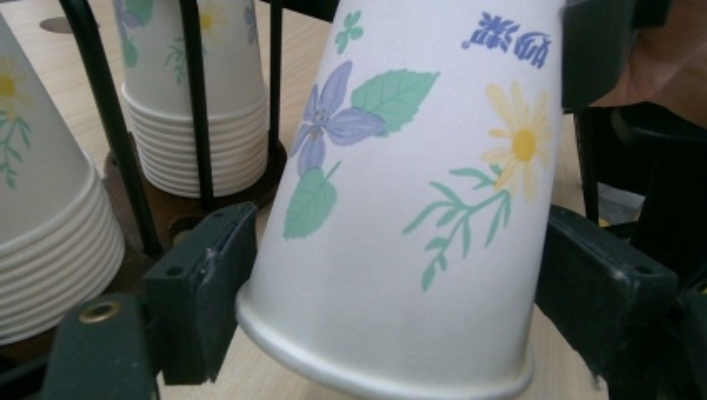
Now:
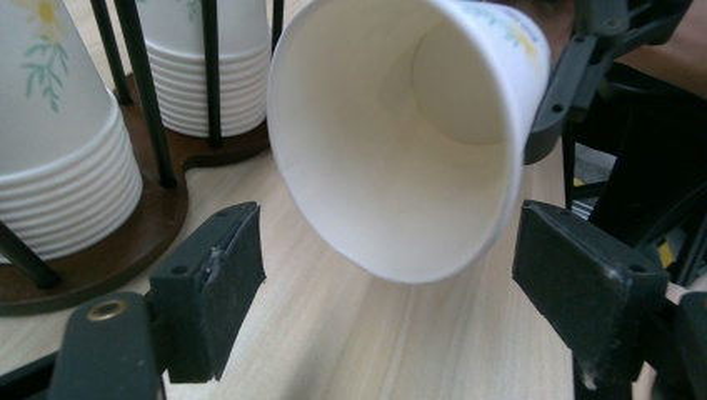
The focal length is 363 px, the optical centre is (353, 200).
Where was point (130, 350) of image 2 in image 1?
on the gripper
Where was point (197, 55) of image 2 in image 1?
[185, 117]
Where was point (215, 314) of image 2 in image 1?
on the gripper
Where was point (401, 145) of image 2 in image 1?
hidden
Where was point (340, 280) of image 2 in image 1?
hidden
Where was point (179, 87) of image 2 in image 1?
[169, 149]
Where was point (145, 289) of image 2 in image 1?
hidden
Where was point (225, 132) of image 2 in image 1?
[218, 192]
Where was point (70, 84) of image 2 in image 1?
[33, 157]
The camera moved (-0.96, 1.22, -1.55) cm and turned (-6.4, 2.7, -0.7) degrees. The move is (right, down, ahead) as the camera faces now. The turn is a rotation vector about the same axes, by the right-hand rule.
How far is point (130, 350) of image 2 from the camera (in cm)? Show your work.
Same point in image 1: it moves with the camera, so can't triangulate
Depth by eye: about 5.2 cm
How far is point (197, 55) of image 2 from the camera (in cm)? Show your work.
Same point in image 1: (185, 117)
Lens distortion: small
With the camera's turn undone = (185, 117) rotated by (6.4, -2.7, 0.7) degrees = (159, 68)
Shift in x = 159 - 197 = -38 px
Pixels from centre = 159 - 353 = -194 px
Depth = (focal length * move right - pixels from centre * move ahead) / shift = (363 * (-0.96) - (-194) * (-1.55)) / (-38) = (-348.48 - 300.7) / (-38) = -649.18 / (-38) = 17.1 cm
